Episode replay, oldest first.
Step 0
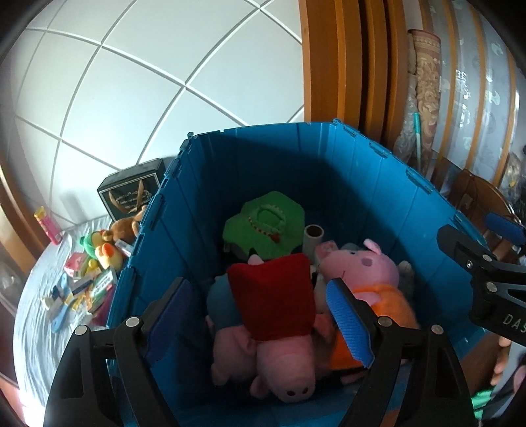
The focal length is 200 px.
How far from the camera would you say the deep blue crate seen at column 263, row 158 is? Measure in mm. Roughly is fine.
535
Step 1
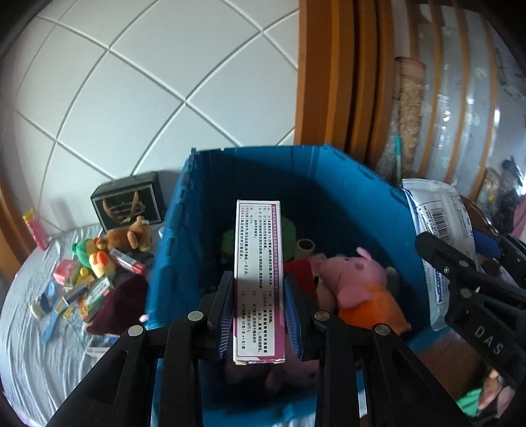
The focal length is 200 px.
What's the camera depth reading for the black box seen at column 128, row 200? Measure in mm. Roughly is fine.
630
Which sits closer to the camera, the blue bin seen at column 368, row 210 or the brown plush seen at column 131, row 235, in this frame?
blue bin
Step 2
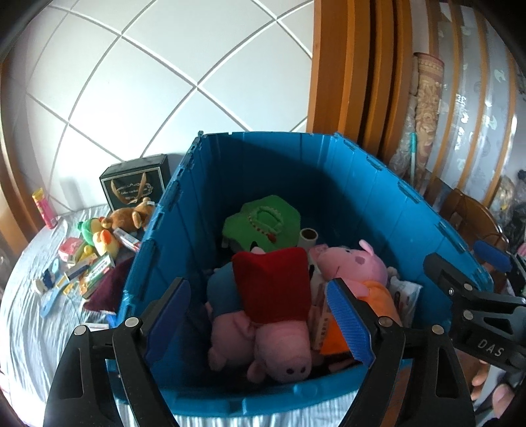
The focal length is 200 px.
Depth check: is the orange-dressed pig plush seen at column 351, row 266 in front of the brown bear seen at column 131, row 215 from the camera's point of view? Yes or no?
Yes.
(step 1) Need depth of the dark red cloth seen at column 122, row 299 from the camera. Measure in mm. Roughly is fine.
391
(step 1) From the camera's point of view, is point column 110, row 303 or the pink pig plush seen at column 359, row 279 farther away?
point column 110, row 303
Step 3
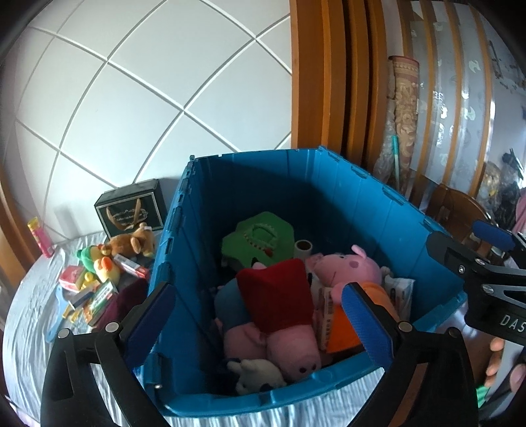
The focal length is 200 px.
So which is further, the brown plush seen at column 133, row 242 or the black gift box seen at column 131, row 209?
black gift box
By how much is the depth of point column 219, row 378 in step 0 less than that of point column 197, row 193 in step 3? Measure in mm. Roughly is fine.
223
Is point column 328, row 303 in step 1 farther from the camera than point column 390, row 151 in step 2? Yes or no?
No.
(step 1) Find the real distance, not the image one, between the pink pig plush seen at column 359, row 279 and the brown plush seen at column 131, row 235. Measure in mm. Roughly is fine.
597
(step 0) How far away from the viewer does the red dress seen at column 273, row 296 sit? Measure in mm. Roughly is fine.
217
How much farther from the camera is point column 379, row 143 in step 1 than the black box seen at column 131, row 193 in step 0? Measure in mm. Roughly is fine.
196
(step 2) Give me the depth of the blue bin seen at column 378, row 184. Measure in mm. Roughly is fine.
363
